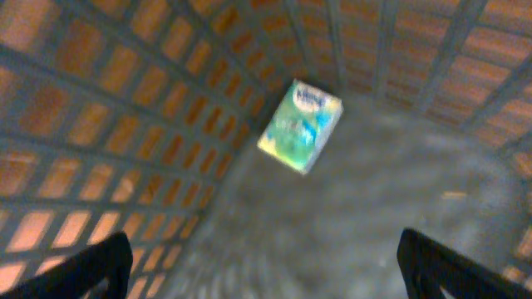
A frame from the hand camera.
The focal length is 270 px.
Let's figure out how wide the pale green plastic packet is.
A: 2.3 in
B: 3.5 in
A
